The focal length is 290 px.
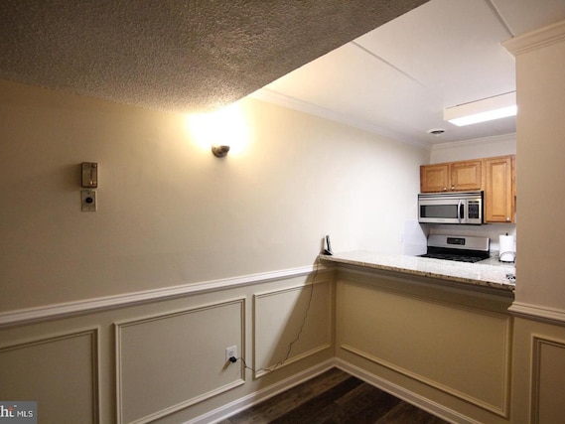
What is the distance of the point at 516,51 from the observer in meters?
1.52

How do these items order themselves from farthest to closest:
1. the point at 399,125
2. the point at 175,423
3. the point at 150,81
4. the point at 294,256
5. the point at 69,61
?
the point at 399,125 > the point at 294,256 > the point at 175,423 > the point at 150,81 > the point at 69,61

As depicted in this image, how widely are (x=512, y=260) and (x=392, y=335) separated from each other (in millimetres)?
2260

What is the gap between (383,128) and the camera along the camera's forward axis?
10.7 feet

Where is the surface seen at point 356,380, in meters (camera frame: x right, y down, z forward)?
(0.66, 1.48, 2.50)

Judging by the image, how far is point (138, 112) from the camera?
1731mm

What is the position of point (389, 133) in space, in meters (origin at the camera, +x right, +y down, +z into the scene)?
(1.29, -0.94, 3.41)

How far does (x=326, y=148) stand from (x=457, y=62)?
120cm

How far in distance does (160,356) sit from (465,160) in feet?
13.7

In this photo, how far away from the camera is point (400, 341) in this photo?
2279 mm

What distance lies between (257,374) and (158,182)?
5.33 feet

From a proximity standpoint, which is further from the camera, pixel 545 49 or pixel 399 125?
pixel 399 125

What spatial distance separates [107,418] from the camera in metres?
1.64

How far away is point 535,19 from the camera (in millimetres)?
1355

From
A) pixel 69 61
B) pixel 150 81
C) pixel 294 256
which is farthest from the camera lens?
pixel 294 256

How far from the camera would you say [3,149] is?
137 centimetres

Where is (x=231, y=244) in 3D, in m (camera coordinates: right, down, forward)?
(-0.37, 0.24, 2.11)

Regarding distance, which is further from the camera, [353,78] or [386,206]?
[386,206]

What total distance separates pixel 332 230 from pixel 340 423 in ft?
4.97

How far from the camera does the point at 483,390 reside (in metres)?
1.83

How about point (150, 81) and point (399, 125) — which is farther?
point (399, 125)

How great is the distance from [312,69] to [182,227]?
137 centimetres

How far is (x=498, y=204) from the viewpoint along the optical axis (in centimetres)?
343
